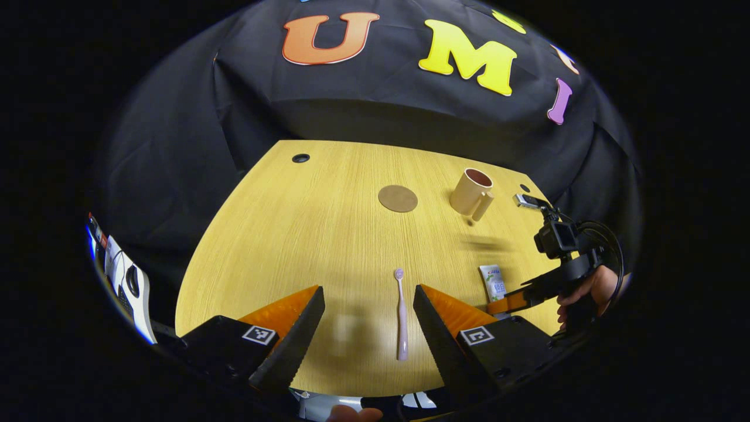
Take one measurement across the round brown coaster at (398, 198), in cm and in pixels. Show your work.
Real size: about 7.7 cm
Opposite edges: (380, 189), (415, 207)
Apparent size = sqrt((415 - 380)^2 + (207 - 189)^2) = 39 px
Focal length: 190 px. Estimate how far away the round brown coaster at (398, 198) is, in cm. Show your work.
Depth = focal length * real size / apparent size = 190 * 7.7 / 39 = 37.5 cm
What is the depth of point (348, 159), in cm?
42.9
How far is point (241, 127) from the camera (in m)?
0.432
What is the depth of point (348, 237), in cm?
27.1
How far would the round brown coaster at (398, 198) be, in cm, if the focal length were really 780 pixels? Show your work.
Depth = focal length * real size / apparent size = 780 * 7.7 / 39 = 154.0 cm
